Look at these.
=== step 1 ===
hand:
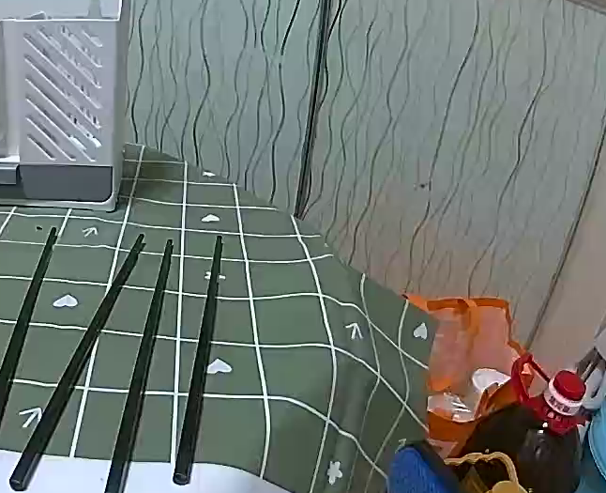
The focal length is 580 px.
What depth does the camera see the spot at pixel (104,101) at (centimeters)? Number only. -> 42.3
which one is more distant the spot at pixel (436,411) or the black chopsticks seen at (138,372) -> spot at pixel (436,411)
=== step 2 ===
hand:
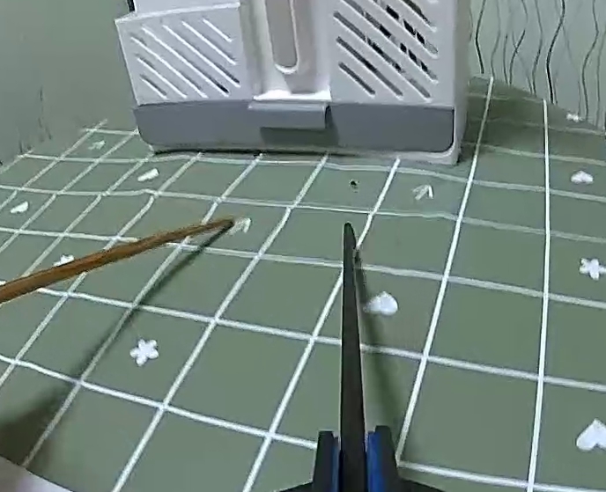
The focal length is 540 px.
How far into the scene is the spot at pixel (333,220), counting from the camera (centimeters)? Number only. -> 30.0
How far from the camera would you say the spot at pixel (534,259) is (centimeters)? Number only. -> 25.4
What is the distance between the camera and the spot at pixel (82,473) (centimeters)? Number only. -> 18.8
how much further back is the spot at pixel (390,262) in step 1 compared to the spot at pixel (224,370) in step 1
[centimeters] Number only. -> 55.7
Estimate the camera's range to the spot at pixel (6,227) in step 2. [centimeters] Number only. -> 36.1
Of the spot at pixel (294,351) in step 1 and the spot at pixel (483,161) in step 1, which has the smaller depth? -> spot at pixel (294,351) in step 1
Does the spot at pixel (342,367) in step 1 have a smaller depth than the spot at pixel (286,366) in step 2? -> No
